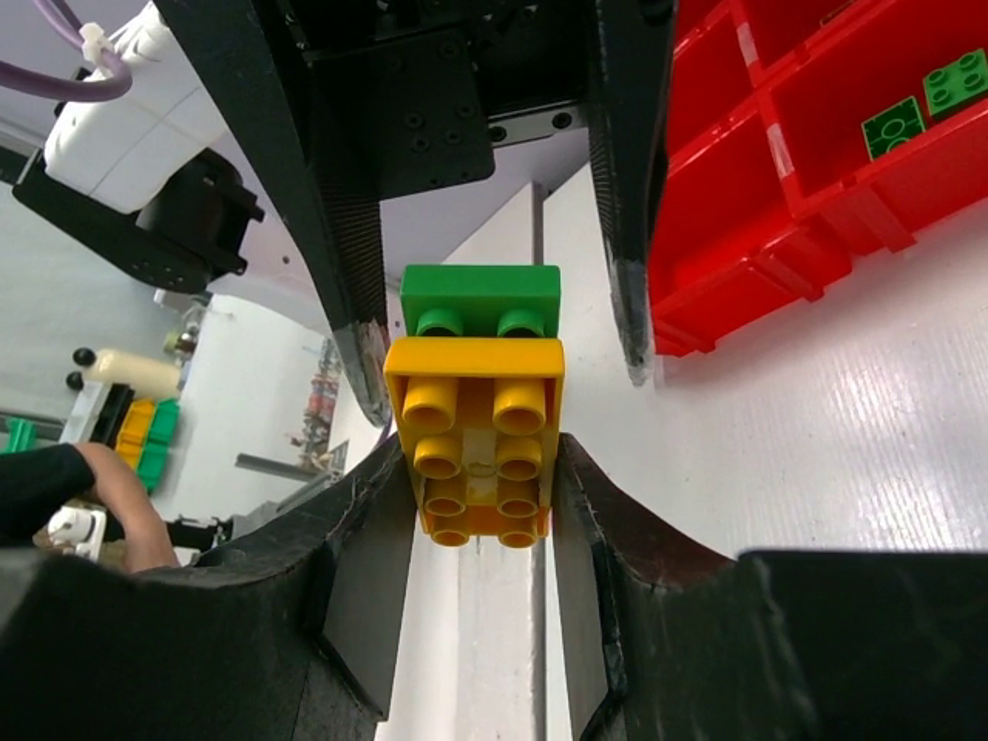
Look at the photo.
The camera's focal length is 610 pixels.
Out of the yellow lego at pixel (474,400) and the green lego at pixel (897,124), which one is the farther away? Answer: green lego
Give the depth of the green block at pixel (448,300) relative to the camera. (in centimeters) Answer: 11.7
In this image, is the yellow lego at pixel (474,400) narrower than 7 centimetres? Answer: yes
